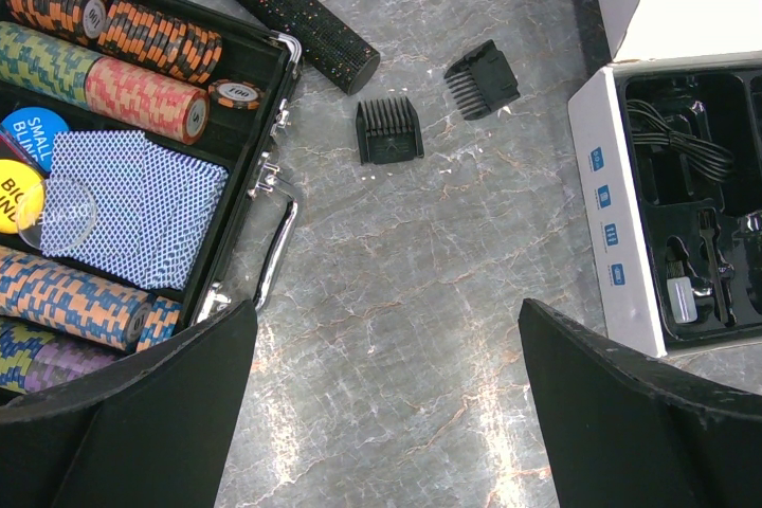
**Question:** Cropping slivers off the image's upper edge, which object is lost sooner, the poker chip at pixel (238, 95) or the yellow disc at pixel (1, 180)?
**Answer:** the poker chip

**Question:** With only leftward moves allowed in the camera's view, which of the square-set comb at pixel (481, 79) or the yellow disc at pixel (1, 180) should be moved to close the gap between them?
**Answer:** the square-set comb

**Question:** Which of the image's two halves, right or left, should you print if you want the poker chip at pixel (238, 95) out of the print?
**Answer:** right

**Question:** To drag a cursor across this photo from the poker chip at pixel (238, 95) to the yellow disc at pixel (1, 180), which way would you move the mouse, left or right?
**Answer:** left

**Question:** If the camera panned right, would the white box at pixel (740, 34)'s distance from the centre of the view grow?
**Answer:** no

